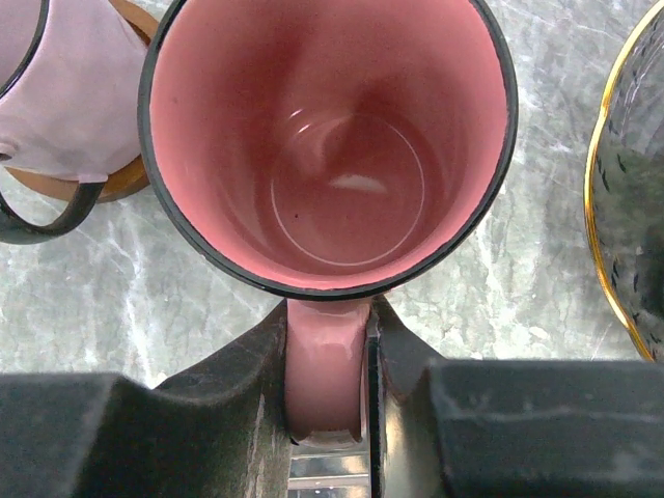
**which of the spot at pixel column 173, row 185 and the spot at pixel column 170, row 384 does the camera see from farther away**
the spot at pixel column 173, row 185

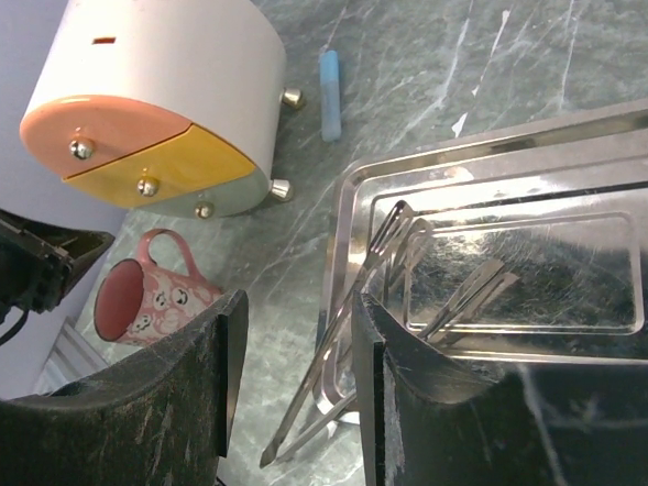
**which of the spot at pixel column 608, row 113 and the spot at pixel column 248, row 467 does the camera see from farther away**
the spot at pixel column 248, row 467

